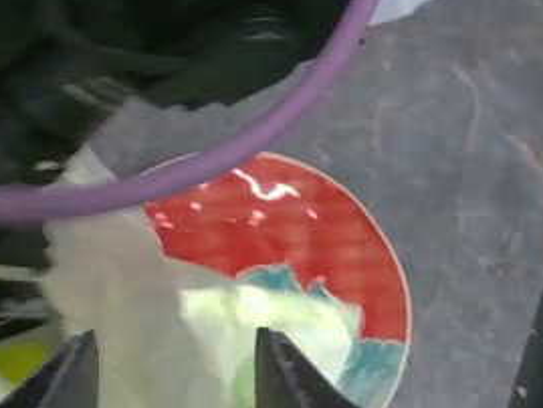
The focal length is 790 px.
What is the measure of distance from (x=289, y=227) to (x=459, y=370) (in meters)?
0.15

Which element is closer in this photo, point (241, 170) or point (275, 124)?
point (275, 124)

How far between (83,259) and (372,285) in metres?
0.23

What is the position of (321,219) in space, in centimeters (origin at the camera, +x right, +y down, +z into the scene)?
(3.3, 1.1, 54.5)

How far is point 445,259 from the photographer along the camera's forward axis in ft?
1.89

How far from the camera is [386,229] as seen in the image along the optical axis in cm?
57.6

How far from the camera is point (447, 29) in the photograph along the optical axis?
2.150 feet

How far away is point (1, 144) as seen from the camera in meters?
0.29

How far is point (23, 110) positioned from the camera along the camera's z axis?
0.910 feet

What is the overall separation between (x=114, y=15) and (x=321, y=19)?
0.07m

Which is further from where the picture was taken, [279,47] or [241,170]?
[241,170]

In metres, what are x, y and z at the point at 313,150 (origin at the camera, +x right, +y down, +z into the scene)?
(0.029, -0.038, 0.588)

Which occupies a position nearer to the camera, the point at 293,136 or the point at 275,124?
the point at 275,124

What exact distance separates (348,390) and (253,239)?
11.7cm

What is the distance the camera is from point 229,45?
25.1 cm

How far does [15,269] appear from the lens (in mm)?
327

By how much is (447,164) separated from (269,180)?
145 millimetres

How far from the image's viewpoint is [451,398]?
538mm

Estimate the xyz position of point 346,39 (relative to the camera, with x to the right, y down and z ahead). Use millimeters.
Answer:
(22, -49, 243)

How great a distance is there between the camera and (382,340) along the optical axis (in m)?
0.52
